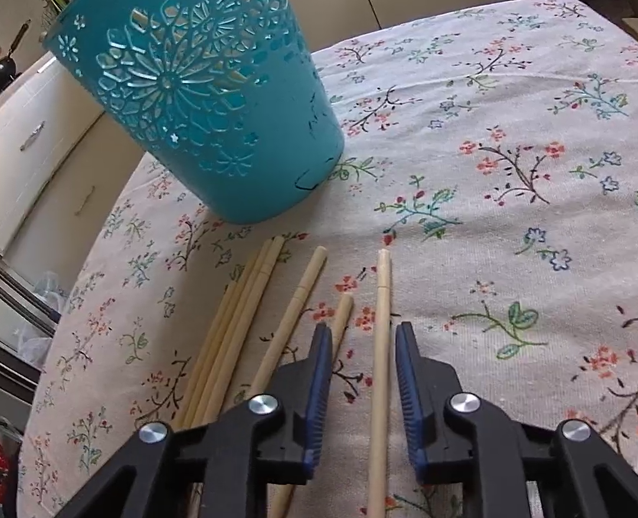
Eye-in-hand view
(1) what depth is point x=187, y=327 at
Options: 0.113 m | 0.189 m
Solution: 0.189 m
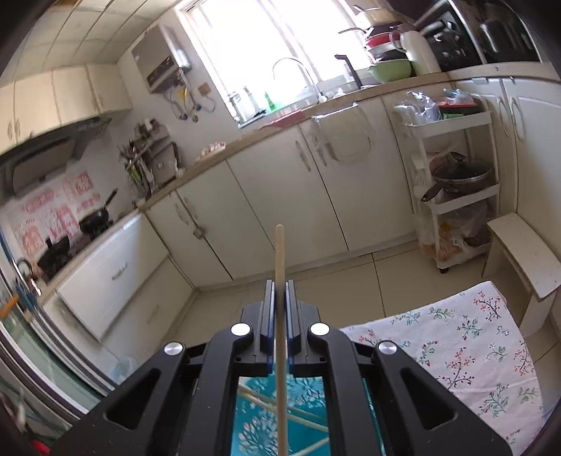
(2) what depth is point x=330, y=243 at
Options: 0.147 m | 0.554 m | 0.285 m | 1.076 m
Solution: 1.076 m
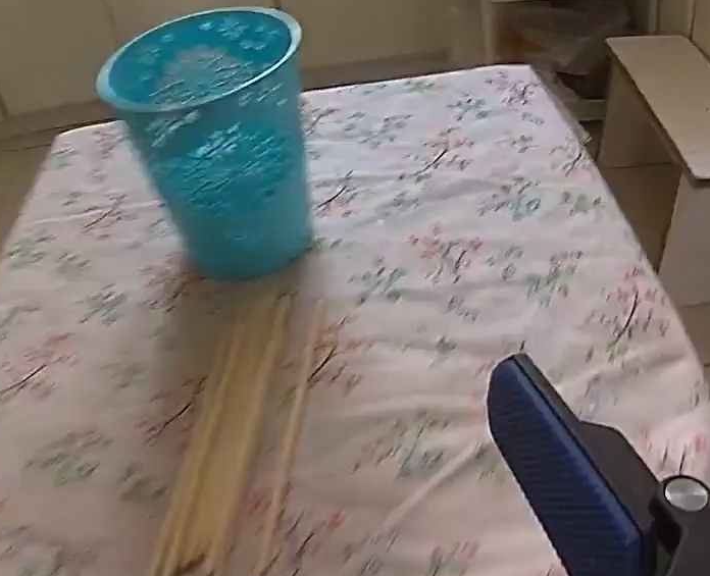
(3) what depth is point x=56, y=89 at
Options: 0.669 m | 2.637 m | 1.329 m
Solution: 1.329 m
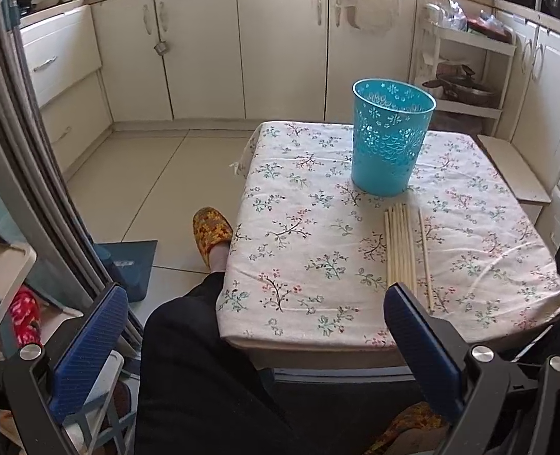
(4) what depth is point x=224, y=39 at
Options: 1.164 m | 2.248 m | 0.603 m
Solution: 1.164 m
